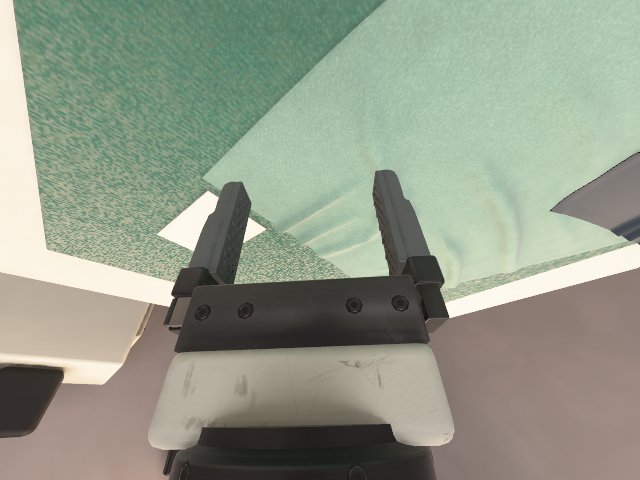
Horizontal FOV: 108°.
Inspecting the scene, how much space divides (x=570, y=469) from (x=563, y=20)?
198.0 centimetres

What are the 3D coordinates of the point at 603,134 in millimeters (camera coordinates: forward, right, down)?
(219, 267, -99)

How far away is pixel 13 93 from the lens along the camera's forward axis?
190mm

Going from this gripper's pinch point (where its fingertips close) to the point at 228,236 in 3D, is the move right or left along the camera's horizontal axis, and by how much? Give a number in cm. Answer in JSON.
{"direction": "left", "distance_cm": 3.4}

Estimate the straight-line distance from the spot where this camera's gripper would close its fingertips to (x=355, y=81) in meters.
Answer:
0.12

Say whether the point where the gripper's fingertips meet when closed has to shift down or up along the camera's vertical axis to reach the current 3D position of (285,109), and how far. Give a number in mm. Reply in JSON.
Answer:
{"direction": "up", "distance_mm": 83}

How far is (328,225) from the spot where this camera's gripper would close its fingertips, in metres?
0.19

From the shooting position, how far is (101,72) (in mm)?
177

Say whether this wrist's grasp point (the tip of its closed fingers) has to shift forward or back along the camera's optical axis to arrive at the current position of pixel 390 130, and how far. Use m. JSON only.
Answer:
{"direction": "forward", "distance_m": 0.088}

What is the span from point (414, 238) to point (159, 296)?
59.0cm

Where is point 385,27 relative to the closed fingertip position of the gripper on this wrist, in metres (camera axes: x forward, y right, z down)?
(0.031, 0.050, -0.116)

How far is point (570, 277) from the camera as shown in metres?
0.47

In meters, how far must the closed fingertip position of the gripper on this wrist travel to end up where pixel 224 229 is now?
0.05

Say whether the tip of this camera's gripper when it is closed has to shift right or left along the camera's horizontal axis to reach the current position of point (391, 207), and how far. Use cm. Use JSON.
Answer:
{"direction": "right", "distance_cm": 3.7}

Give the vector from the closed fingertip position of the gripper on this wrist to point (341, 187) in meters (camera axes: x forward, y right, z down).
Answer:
(0.142, 0.031, -0.032)

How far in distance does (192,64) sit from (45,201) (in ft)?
0.89

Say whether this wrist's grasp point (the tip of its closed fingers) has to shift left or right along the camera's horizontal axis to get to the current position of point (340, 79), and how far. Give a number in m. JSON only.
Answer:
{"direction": "right", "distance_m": 0.022}

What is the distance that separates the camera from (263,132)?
215 millimetres

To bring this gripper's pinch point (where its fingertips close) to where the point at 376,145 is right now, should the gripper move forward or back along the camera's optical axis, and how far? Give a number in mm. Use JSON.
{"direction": "forward", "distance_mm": 93}

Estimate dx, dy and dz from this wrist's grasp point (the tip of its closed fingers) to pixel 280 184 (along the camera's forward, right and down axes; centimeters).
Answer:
(13.8, -3.9, -3.5)
